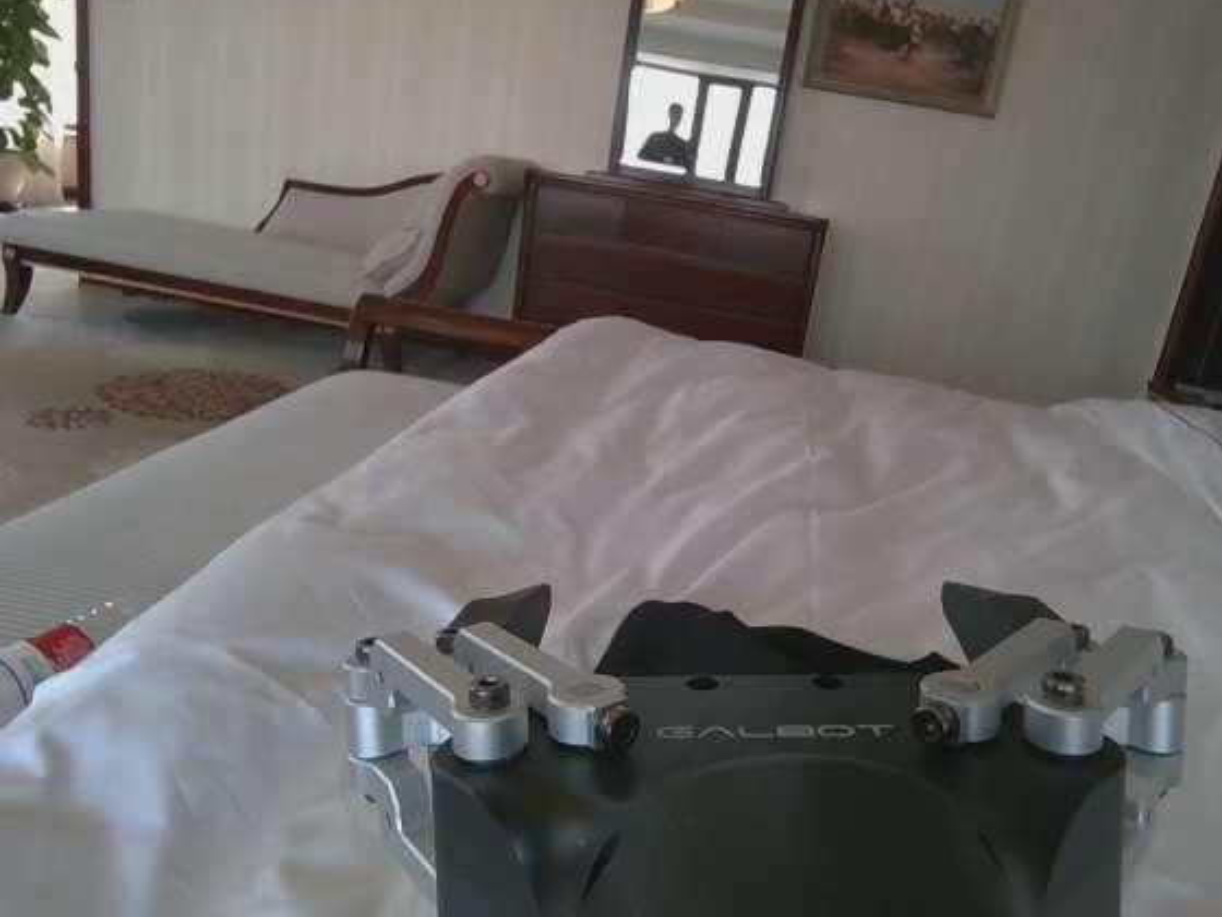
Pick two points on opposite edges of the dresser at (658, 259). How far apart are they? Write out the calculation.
True span ~ 111.1 cm
Opposite edges: (521, 243), (814, 279)
Span in the image = sqrt((814 - 521)**2 + (279 - 243)**2) = 295 px
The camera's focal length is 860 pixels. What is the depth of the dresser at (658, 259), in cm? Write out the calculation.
Depth = focal length * true span / span in the image = 860 * 111.1 / 295 = 323.9 cm
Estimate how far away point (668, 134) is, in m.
3.545
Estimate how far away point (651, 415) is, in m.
1.215
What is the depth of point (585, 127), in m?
3.587
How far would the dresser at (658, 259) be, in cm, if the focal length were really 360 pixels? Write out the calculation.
Depth = focal length * true span / span in the image = 360 * 111.1 / 295 = 135.6 cm
